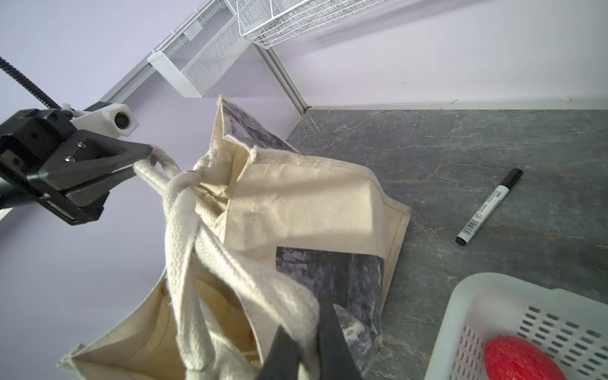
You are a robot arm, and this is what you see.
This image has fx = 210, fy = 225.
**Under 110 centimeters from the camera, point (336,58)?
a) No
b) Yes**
b

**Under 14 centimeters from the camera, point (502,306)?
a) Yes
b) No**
b

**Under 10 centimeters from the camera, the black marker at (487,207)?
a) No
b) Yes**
a

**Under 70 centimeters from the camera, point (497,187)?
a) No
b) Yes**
b

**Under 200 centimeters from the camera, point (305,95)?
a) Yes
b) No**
a

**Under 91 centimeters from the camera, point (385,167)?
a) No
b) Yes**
b

